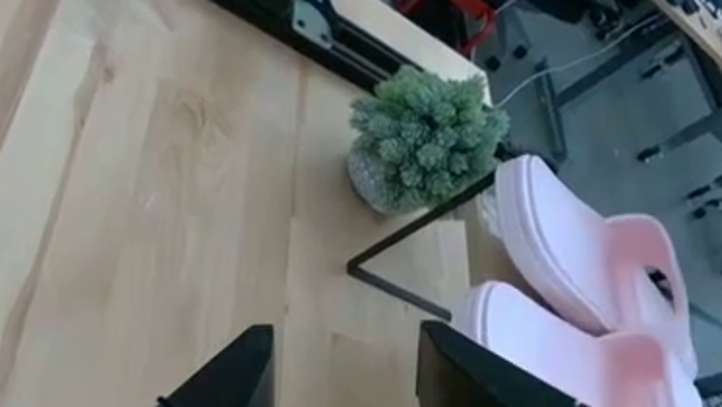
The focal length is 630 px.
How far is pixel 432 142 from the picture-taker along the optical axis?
0.535 metres

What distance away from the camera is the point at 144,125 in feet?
1.581

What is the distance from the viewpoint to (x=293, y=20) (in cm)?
64.5

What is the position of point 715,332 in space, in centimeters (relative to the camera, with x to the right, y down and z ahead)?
(176.7, 65.5, 334.7)

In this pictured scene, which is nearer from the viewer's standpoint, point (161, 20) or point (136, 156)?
point (136, 156)

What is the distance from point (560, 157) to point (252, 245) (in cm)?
277.2

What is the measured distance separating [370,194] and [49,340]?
32.1 cm

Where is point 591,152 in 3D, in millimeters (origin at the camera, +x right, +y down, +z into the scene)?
(1164, -257, 3399)

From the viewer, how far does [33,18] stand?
458mm

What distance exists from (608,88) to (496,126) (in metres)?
3.782

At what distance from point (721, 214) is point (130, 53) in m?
4.381

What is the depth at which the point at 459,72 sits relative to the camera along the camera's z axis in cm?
87.2

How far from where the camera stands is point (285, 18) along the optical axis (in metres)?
0.638

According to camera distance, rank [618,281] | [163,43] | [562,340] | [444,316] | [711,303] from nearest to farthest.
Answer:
[562,340] → [618,281] → [163,43] → [444,316] → [711,303]

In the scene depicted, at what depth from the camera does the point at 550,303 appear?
42.0 centimetres

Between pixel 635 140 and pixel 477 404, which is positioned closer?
pixel 477 404

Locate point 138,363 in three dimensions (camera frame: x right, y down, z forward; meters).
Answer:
(-0.145, 0.103, 0.386)

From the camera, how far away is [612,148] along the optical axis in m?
3.603

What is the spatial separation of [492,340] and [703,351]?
3.284 metres

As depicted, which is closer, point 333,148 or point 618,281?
point 618,281

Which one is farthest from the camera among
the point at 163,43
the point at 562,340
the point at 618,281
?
the point at 163,43

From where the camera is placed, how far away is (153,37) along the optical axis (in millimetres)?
533

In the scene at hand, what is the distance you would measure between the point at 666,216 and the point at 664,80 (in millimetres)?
1614
